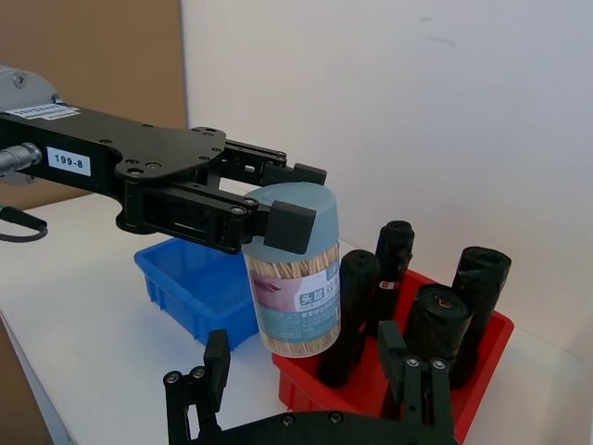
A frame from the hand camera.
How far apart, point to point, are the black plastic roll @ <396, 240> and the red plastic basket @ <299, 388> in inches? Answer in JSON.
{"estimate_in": 7.3}

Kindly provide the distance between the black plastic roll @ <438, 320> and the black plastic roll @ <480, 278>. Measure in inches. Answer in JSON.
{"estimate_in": 3.9}

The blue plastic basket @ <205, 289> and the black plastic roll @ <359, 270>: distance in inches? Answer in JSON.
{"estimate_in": 11.2}

